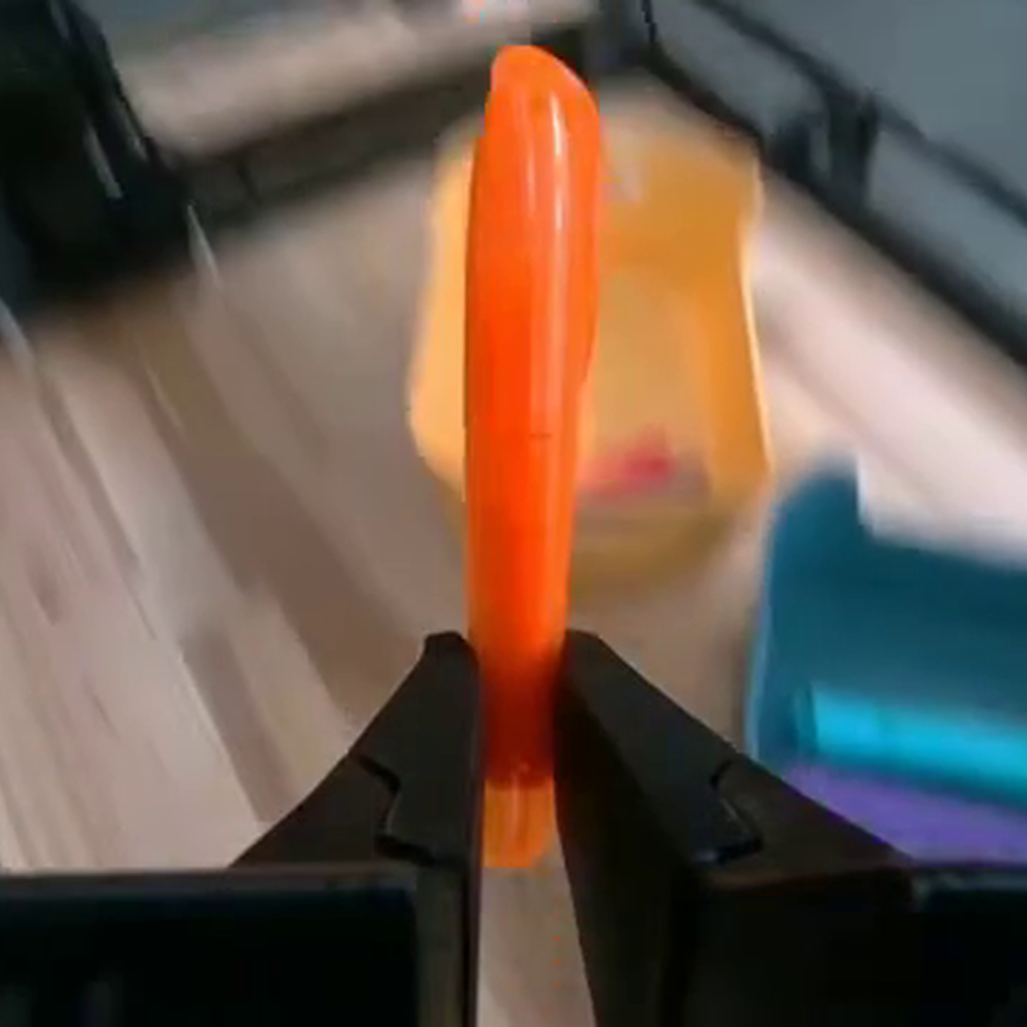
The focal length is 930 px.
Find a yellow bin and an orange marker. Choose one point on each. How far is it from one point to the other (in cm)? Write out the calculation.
Yellow bin: at (649, 340), depth ≈ 46.2 cm
Orange marker: at (523, 400), depth ≈ 9.3 cm
Offset across the image ≈ 12.4 cm
Depth offset = 46.2 - 9.3 = 36.9 cm
Straight-line distance = √(offset across the image² + depth offset²) = √(12.4² + 36.9²) = 38.9 cm
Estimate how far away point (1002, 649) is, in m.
0.36
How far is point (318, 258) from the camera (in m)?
0.51
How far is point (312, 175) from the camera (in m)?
0.54
